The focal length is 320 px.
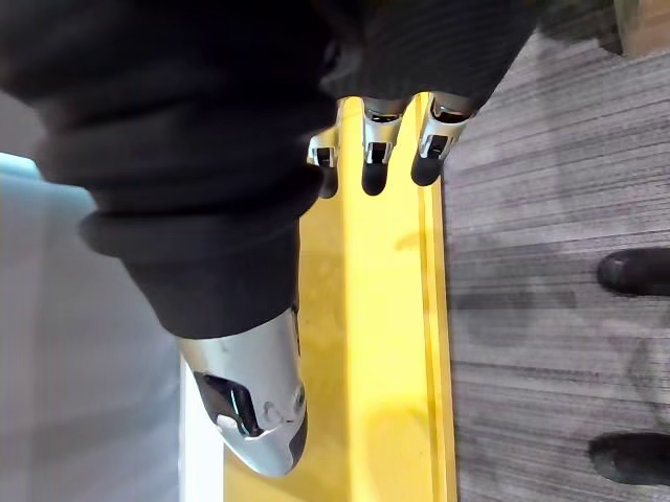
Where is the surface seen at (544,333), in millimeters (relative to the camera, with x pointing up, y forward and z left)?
(-121, 535, -369)

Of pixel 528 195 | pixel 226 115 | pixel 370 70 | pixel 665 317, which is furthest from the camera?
pixel 528 195

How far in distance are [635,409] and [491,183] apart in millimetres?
422

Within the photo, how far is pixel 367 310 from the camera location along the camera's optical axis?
50.2cm

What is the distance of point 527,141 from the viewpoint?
1.867ft

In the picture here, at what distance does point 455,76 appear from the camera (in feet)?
0.240

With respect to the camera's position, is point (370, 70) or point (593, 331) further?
point (593, 331)

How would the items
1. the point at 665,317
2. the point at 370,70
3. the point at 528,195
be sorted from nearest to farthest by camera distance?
the point at 370,70 → the point at 665,317 → the point at 528,195

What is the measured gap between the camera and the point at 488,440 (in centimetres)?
57.3

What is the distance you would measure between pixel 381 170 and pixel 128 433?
0.963 metres

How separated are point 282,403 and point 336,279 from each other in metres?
0.471

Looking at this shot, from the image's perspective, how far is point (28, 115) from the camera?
712mm

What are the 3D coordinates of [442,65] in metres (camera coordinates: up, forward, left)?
(0.043, 0.069, -0.025)

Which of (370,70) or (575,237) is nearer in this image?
(370,70)

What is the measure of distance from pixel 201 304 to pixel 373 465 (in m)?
0.533

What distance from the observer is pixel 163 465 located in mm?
860

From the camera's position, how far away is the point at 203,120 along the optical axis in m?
0.042

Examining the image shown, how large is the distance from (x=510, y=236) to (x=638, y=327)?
22.4cm

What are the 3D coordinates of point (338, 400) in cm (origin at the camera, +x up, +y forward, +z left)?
(-22.9, 52.2, -2.0)

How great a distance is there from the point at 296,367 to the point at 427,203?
0.441 meters

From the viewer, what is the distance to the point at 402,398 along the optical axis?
463 millimetres

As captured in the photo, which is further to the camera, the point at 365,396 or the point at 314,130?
the point at 365,396

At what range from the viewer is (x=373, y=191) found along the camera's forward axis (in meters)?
0.198
